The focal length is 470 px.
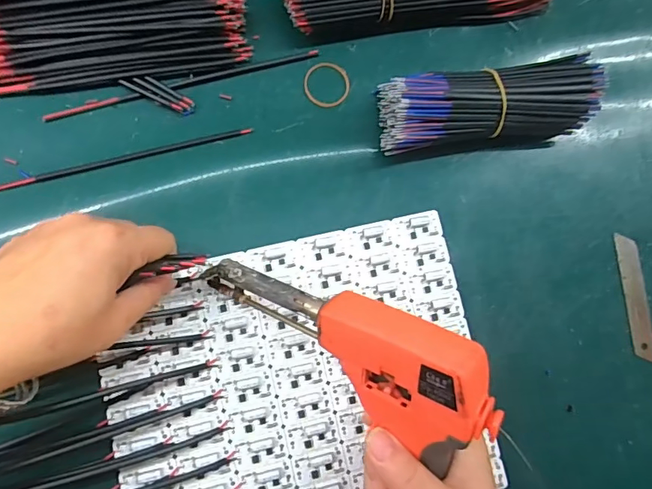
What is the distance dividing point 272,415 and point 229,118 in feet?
0.673

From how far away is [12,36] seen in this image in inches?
11.99

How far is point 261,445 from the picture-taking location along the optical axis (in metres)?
0.304

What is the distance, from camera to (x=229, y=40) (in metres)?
0.327

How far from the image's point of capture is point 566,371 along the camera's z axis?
341 millimetres

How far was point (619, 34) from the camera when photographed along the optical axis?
1.194 ft

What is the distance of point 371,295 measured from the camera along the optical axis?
0.327 metres

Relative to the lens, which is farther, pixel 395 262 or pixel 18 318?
pixel 395 262

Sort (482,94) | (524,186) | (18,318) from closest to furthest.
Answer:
(18,318) < (482,94) < (524,186)

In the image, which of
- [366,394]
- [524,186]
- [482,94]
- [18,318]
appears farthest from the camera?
[524,186]

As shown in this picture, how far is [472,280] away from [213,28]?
0.253 metres

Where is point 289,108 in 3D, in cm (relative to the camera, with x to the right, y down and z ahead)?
(-2.6, -9.8, 33.8)

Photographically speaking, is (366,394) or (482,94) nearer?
(366,394)

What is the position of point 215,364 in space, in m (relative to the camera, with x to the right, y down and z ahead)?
(-0.072, 0.079, 0.309)

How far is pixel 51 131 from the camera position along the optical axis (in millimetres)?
316

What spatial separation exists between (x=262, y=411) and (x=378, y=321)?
125 mm

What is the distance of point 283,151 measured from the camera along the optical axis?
1.089ft

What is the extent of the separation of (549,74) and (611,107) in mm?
85

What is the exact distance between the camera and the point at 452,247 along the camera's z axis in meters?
0.339

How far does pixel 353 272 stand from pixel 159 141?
0.162m

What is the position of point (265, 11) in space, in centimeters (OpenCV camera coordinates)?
(-4.4, -17.0, 34.3)

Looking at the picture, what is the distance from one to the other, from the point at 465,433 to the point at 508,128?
212mm

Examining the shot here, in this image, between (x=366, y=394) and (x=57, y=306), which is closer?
(x=57, y=306)
